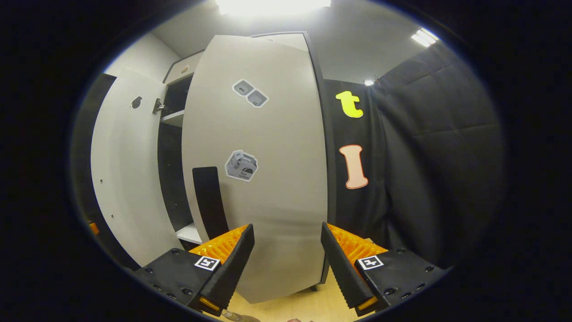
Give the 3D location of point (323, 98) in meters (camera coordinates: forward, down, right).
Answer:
(0.275, -0.154, 0.080)

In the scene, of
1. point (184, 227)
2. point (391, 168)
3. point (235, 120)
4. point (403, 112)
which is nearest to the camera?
point (235, 120)

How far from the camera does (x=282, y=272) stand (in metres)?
0.28

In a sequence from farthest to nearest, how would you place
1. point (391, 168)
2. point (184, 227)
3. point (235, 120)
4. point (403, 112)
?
1. point (391, 168)
2. point (403, 112)
3. point (184, 227)
4. point (235, 120)

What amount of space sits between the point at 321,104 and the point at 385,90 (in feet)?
2.99

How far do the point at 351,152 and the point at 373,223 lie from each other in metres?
0.61

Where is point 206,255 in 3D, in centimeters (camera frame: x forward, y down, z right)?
(7.0, 7.8, -5.8)

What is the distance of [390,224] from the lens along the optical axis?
0.72 m

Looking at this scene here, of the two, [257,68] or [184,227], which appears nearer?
[257,68]

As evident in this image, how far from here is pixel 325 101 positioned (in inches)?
10.89

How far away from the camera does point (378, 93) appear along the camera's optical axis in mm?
819

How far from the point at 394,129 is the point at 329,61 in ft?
2.82

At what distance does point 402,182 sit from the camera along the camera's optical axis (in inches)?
26.13

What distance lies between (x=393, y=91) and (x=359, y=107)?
0.32m

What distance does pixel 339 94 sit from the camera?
3.048 ft

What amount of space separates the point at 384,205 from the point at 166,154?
124.8 cm

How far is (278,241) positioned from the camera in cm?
27.6

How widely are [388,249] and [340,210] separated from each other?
1.914 feet

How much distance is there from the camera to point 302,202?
10.86 inches

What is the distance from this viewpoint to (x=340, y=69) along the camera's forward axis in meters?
0.94

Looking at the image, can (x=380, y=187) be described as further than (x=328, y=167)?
Yes

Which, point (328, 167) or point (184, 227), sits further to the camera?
point (184, 227)

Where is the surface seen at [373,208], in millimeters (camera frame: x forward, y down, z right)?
(804, 370, 606)
